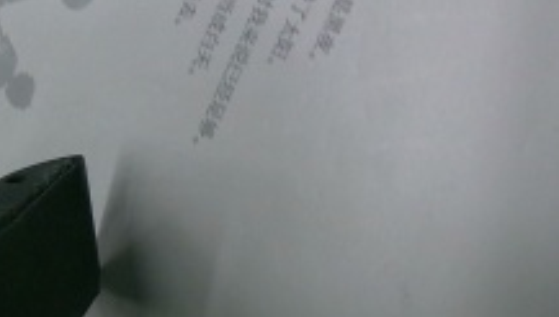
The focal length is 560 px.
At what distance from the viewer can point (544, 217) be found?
81mm

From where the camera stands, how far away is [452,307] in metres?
0.079

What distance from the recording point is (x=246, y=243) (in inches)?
3.72

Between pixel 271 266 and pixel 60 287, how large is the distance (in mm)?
32

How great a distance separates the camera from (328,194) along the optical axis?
0.091m

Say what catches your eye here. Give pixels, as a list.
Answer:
- cover (346,63)

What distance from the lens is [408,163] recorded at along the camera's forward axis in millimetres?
89

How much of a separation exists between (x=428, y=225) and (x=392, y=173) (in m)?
0.010

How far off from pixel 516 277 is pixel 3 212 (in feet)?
0.233

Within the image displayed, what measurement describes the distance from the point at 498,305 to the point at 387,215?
0.021m

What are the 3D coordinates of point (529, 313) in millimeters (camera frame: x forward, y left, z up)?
(80, -36, -23)

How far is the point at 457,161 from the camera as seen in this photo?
3.42 inches

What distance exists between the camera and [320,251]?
0.295ft

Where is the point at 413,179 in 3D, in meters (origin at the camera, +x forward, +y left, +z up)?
(0.088, -0.021, -0.003)

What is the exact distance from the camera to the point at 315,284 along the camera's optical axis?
0.293 ft
